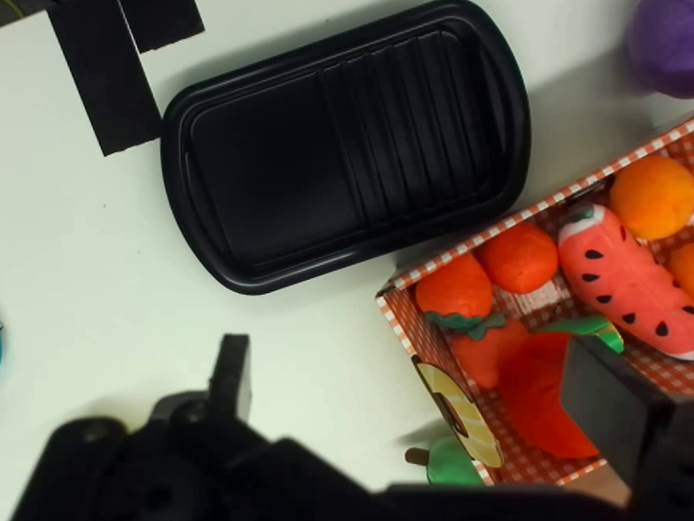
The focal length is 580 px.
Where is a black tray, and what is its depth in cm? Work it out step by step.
Position in the image: (347, 148)
Edge pixels: (172, 208), (524, 90)
Apparent size = √((524 − 172)² + (208 − 90)²) = 371 px
Physical size ≈ 26.0 cm
Distance = focal length × physical size ÷ apparent size = 580 × 26.0 ÷ 371 = 40.6 cm
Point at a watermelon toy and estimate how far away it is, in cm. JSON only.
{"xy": [619, 279], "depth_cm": 40.6}
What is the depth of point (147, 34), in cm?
41.1
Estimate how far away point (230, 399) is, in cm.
12.5
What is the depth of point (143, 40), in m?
0.41
